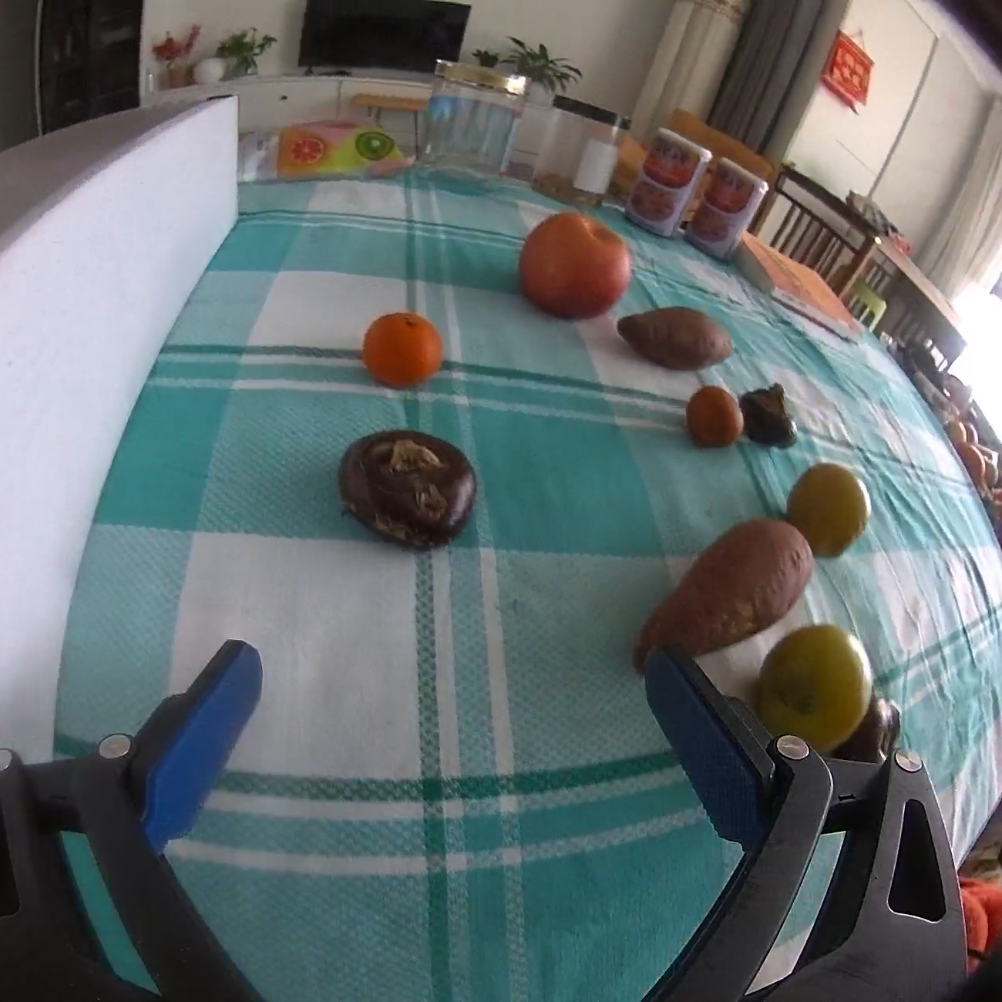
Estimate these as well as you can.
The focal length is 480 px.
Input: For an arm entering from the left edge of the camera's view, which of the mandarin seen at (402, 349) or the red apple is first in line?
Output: the mandarin
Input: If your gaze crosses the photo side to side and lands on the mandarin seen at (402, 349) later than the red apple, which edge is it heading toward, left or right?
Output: left
